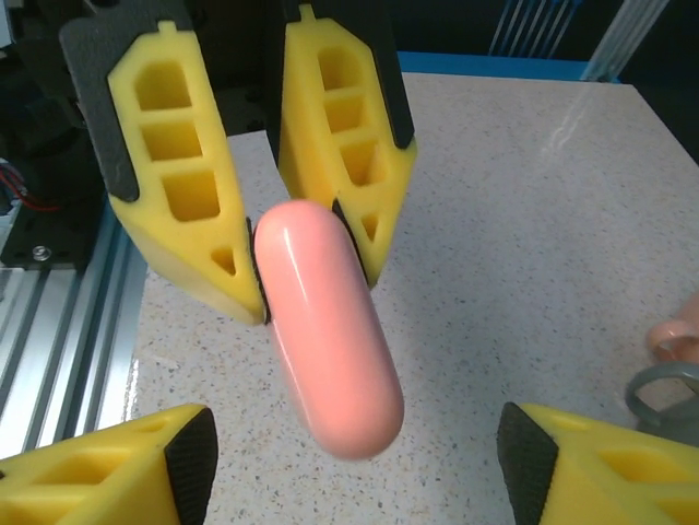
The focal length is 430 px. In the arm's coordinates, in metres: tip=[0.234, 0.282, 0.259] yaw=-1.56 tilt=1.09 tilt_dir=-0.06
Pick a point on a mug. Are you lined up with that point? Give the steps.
Mug: at (675, 423)
Where the gripper would land if it went straight down: (357, 425)
Error right in the image ≈ 0.271 m
Error up in the image ≈ 0.065 m
Image right, in the arm's axes = (cos(yaw), sin(yaw)) = (cos(-1.56), sin(-1.56)) = (0.011, -1.000)
Image up, in the arm's axes = (-sin(yaw), cos(yaw)) = (1.000, 0.011)
Move = error right * image right + error up * image up = 0.271 * (0.011, -1.000) + 0.065 * (1.000, 0.011) = (0.068, -0.270) m
Target = tip + move = (0.234, 0.282) + (0.068, -0.270) = (0.302, 0.012) m
Distance to move = sqrt(0.068^2 + (-0.270)^2) = 0.278 m
Lined up (within 0.02 m)? 0.278 >= 0.02, so no
